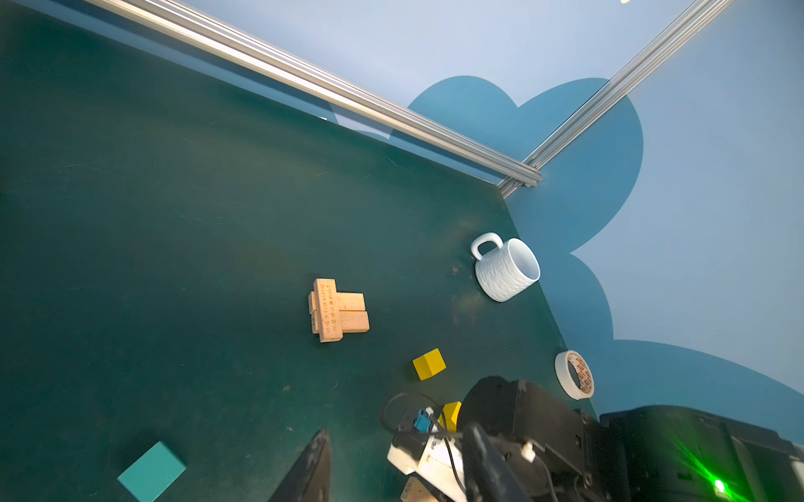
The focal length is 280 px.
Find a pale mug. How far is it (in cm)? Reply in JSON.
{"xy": [506, 270], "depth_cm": 53.0}
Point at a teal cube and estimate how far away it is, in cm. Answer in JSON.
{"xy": [152, 469], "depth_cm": 21.5}
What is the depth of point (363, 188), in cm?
51.5
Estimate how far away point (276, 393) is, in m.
0.31
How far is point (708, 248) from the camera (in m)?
0.53
